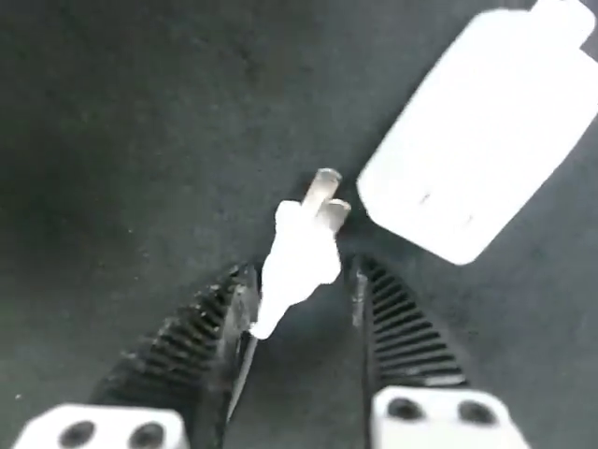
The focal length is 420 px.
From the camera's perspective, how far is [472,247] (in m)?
0.102

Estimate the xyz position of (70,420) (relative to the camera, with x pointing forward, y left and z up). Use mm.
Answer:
(72, 38, -34)

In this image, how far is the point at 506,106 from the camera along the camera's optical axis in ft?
0.288

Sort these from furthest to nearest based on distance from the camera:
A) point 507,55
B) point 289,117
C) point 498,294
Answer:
point 498,294 > point 289,117 > point 507,55

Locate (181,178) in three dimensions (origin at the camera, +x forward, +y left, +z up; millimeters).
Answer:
(112, 29, 11)

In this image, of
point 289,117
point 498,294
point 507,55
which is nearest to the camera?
point 507,55

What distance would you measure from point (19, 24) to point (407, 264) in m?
0.115

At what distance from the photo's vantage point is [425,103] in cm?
9.6

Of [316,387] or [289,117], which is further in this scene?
[316,387]

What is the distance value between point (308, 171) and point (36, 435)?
0.079 m

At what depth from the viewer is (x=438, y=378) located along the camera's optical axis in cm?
8.3

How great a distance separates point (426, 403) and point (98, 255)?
0.093 meters

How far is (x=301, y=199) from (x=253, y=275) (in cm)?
2.5

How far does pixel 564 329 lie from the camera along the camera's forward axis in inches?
5.34

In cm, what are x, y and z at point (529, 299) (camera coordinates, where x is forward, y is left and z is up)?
(13.0, -7.2, -2.5)

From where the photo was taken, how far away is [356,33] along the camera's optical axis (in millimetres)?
98

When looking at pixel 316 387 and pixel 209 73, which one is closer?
pixel 209 73

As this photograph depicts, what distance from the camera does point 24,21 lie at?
0.096 meters

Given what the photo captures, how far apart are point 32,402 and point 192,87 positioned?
0.121 m

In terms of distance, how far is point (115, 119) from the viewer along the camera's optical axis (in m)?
0.105

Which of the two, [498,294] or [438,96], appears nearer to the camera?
[438,96]

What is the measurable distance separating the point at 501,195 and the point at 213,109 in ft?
0.231

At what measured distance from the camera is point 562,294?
0.130 meters
